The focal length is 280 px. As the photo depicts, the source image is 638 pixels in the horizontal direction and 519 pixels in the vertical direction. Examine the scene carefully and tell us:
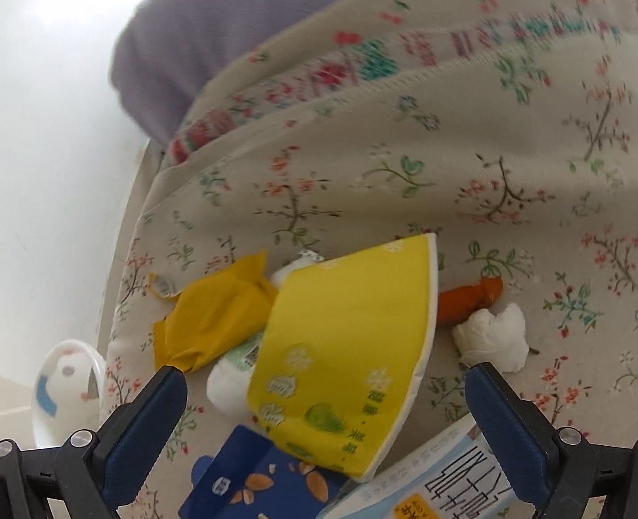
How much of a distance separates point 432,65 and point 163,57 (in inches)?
6.78

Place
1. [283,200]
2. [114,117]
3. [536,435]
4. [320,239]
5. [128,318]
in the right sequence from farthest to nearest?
[114,117], [128,318], [320,239], [283,200], [536,435]

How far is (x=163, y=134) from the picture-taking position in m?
0.223

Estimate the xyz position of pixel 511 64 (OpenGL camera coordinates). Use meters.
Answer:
(0.094, 0.097, -0.116)

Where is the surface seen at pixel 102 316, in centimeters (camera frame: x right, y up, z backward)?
(-53.7, -13.6, -65.7)

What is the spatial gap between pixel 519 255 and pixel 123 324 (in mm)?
344

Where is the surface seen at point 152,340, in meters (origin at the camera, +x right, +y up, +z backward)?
(-0.147, -0.070, -0.251)

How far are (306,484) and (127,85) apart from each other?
11.78 inches

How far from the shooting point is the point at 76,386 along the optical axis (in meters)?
0.356

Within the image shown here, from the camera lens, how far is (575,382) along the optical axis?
0.446 feet

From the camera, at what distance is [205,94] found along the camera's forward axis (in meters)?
0.175

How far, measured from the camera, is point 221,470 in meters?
0.155

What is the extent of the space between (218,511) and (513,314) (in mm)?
214

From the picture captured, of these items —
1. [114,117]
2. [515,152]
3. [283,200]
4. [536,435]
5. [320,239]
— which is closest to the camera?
[536,435]

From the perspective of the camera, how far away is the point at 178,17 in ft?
0.488

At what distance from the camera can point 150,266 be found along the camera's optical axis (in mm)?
283

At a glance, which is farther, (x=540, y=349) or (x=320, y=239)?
(x=320, y=239)

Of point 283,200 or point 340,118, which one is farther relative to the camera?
point 283,200

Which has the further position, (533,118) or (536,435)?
(533,118)

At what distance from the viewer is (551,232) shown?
16.5cm

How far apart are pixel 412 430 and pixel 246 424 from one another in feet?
0.360

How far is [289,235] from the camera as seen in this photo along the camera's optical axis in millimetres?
229

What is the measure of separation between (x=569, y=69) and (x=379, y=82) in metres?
0.108
